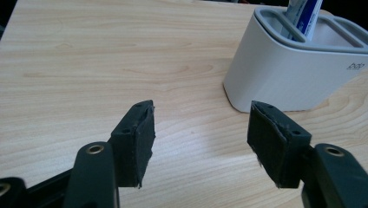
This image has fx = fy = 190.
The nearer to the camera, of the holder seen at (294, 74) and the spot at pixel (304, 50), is the spot at pixel (304, 50).
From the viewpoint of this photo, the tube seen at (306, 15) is 18.7 centimeters away.
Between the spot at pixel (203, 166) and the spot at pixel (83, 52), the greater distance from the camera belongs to the spot at pixel (83, 52).
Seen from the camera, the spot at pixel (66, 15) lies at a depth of 31.8 centimeters.
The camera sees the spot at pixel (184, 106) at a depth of 24.8 centimeters.
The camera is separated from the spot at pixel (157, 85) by 26.2 centimeters.
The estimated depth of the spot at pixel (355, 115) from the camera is 30.4 centimeters.
